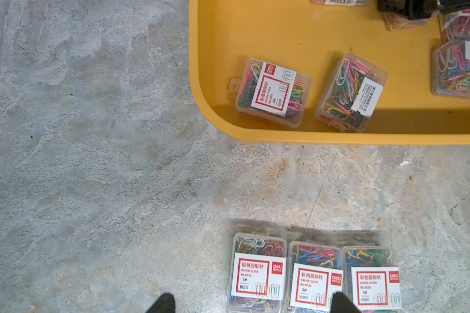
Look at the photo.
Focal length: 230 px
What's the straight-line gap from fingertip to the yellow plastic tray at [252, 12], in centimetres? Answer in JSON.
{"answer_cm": 28.4}
